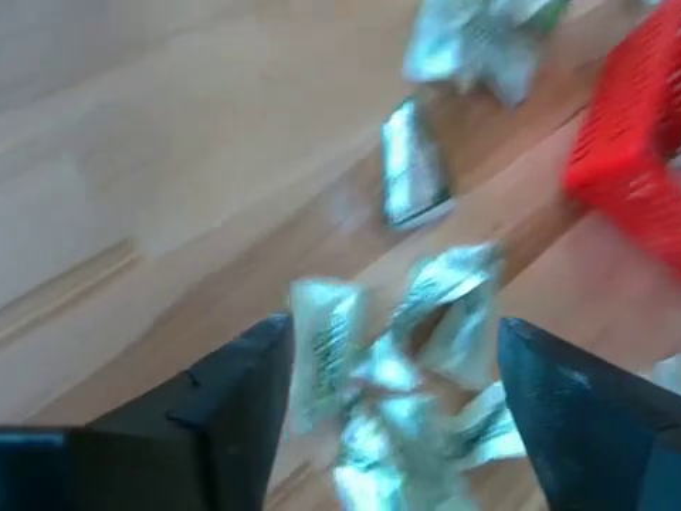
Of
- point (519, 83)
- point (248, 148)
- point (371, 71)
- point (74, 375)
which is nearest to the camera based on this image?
point (74, 375)

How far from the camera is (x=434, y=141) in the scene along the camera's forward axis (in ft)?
0.650

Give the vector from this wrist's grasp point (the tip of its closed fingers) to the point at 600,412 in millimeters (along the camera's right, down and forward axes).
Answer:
(25, 4, -40)

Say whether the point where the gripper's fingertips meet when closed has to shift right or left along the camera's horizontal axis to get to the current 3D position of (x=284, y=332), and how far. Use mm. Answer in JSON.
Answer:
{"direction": "left", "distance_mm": 27}

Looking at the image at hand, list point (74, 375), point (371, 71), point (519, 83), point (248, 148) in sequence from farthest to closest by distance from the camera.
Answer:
1. point (519, 83)
2. point (371, 71)
3. point (248, 148)
4. point (74, 375)

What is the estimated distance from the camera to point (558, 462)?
0.266 feet

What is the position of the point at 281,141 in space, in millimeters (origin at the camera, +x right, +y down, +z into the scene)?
(-22, -43, 175)

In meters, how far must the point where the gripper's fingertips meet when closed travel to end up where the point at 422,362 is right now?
0.079

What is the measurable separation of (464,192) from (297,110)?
80 mm

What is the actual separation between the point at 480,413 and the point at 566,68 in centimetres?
17.7

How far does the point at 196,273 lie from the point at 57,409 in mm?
58

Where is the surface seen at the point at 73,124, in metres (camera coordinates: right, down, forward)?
(-0.087, -0.043, 0.153)

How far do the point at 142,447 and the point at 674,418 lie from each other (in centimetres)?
6.7

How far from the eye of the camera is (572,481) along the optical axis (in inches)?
3.02

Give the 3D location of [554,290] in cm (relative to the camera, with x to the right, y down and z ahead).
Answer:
(10.0, 1.6, 21.0)

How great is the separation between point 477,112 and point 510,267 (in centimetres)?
7.2

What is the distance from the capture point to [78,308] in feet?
0.481

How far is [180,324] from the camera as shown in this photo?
156mm

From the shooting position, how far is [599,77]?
9.32 inches

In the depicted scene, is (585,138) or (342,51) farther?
(585,138)

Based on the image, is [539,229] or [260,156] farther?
[539,229]

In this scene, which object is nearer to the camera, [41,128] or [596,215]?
[41,128]

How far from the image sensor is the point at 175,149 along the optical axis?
0.533 ft

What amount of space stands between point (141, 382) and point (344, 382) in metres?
0.069

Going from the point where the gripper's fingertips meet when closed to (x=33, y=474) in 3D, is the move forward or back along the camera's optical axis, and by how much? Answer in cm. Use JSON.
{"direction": "back", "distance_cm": 7.2}

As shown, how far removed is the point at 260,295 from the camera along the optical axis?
0.543 feet

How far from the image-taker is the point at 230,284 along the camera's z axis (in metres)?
0.163
